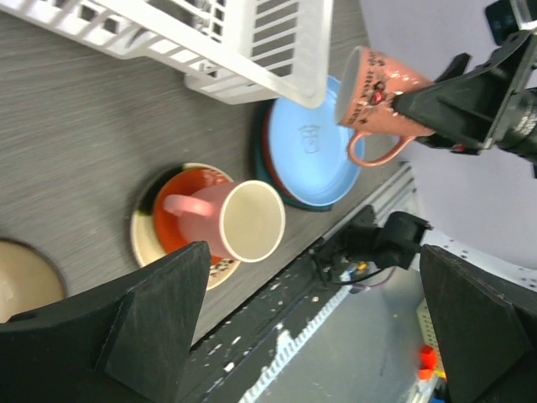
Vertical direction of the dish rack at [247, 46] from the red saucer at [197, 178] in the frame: up
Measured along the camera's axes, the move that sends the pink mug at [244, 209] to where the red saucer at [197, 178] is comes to 0.062 m to the left, 0.036 m up and 0.034 m forward.
